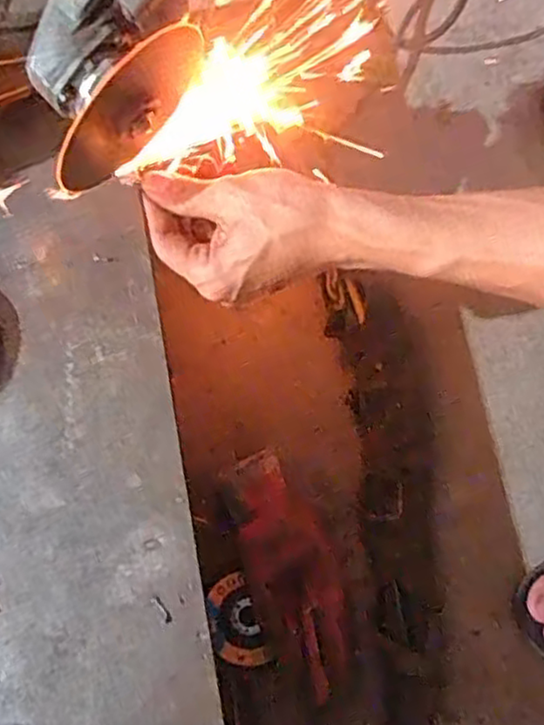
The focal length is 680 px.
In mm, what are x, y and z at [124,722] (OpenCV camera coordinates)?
(-78, 190, 339)

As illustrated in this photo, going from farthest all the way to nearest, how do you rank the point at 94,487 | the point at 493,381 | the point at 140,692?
the point at 493,381 → the point at 94,487 → the point at 140,692

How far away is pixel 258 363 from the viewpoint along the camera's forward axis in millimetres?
596

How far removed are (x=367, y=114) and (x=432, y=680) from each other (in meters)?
0.500

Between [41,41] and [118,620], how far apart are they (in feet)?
0.966

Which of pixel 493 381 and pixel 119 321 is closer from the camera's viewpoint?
pixel 119 321

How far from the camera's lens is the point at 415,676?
0.500m

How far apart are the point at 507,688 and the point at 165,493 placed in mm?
323

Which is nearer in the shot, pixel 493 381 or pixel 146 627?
pixel 146 627

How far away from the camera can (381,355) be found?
0.544m

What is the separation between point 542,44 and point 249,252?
44.2cm

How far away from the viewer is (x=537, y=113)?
627 mm

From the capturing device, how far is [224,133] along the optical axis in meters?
0.465

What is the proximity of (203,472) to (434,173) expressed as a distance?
1.100ft

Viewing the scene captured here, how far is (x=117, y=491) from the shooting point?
379mm

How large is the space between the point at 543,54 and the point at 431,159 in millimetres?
146

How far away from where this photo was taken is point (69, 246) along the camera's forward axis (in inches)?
16.85

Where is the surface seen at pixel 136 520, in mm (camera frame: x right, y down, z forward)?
(-75, 89, 373)

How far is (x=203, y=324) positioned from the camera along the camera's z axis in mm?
601

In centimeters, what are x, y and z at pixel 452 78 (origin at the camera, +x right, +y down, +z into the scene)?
(16.6, -25.4, 65.7)

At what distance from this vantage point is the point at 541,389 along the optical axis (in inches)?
22.25

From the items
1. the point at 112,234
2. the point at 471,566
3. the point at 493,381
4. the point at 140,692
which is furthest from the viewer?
the point at 493,381

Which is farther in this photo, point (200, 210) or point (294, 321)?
point (294, 321)
